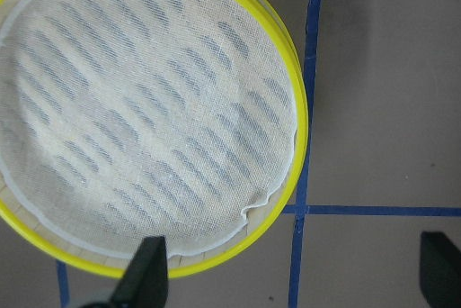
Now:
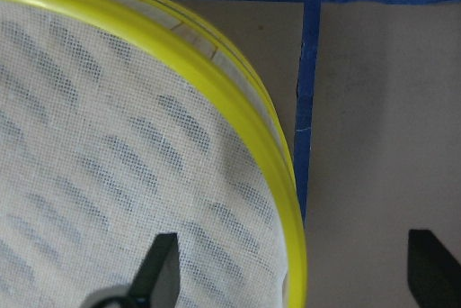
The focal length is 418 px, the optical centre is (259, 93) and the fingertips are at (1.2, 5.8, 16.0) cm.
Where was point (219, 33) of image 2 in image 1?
out of view
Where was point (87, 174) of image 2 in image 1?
[173, 71]
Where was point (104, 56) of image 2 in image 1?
out of view
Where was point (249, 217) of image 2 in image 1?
[273, 100]
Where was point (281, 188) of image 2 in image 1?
[295, 76]
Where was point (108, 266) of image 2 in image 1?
[184, 131]
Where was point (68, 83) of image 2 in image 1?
[163, 13]
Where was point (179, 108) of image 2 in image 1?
[230, 29]
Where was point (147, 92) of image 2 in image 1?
[211, 19]
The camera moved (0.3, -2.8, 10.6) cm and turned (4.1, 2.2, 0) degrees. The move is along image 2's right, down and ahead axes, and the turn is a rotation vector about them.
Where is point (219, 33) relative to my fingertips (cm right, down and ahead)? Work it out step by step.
Match in image 1: out of view, so can't triangulate
Depth by eye: about 24.2 cm
Right of the camera = (x - centre x) * depth / focal length = (219 - 259) * 24.2 / 418 = -2.3 cm
Down from the camera = (y - centre y) * depth / focal length = (33 - 93) * 24.2 / 418 = -3.5 cm
Offset = (right, down, depth) - fingertips = (-2.3, -3.5, 24.2) - (1.2, 5.8, 16.0) = (-3.5, -9.3, 8.2) cm
Would closing now pinch that exact spot? no
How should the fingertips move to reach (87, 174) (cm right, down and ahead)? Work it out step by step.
Match in image 1: (173, 71)
Lens distortion: small
With the camera's turn undone = (173, 71) rotated by (-4.1, -2.2, 0) degrees = (156, 101)
Parallax in y = 101 - 174 = -73 px
Pixels from centre = 101 - 93 = 8 px
Depth = (focal length * move down - pixels from centre * move ahead) / parallax = (418 * (-2.8) - 8 * 10.6) / (-73) = (-1170.4 - 84.8) / (-73) = -1255.2 / (-73) = 17.2 cm
Right of the camera = (x - centre x) * depth / focal length = (87 - 259) * 17.2 / 418 = -7.1 cm
Down from the camera = (y - centre y) * depth / focal length = (174 - 93) * 17.2 / 418 = 3.3 cm
Offset = (right, down, depth) - fingertips = (-7.1, 3.3, 17.2) - (1.2, 5.8, 16.0) = (-8.3, -2.5, 1.2) cm
Would closing now pinch that exact spot? no
